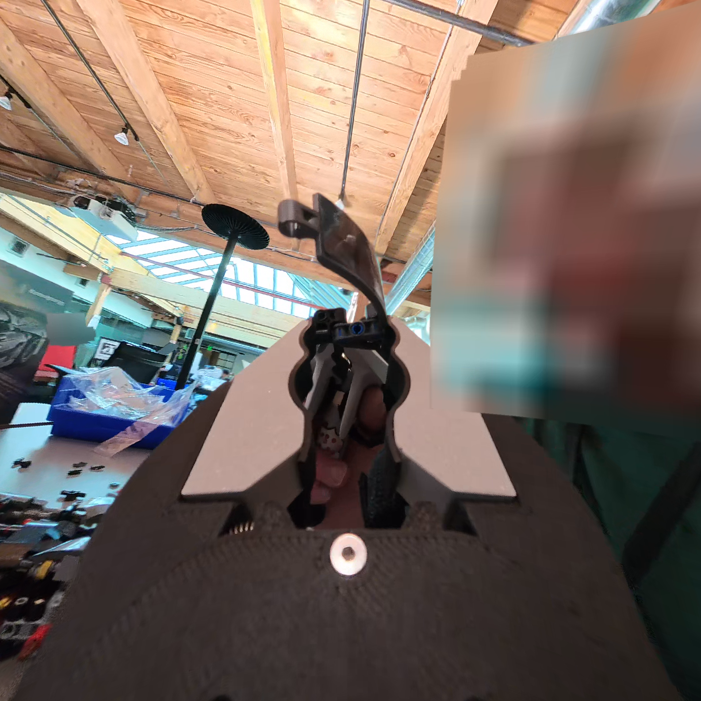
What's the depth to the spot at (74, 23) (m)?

2.414 m.

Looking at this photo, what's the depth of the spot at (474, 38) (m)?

1.674 m.

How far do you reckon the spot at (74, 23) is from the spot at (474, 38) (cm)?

319.1 cm.

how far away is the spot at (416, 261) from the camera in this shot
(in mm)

3113 mm.

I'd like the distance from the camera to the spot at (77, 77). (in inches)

114.2 in.

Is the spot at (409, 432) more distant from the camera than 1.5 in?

Yes.

